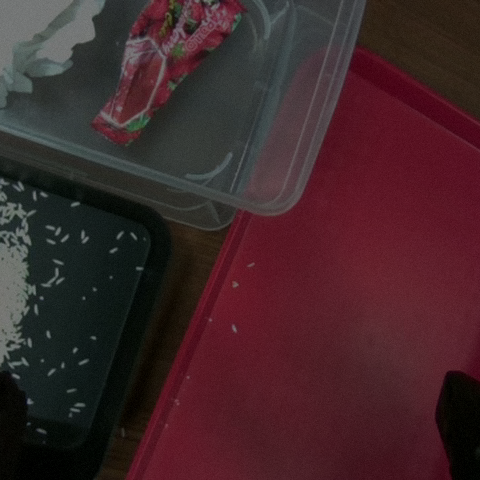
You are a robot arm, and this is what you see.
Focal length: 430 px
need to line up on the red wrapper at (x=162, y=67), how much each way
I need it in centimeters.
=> left: 5, then up: 5
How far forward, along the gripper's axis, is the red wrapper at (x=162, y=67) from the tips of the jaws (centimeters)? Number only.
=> 24
